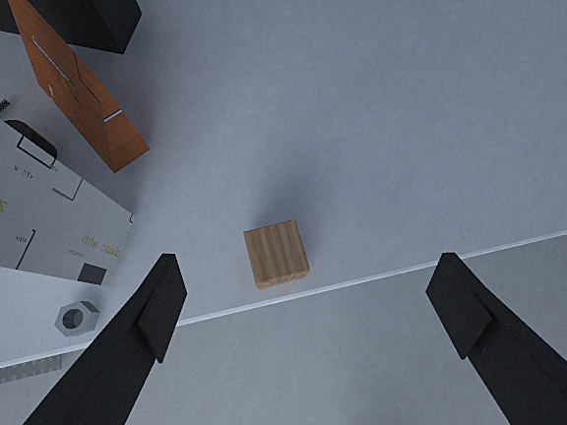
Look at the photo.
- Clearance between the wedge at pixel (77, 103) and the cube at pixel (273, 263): 4in
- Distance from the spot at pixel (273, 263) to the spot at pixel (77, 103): 7in
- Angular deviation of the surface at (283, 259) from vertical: 90°
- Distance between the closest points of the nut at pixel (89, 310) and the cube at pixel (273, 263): 4in
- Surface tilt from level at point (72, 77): 65°
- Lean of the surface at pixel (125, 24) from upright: 0°
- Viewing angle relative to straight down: 21°
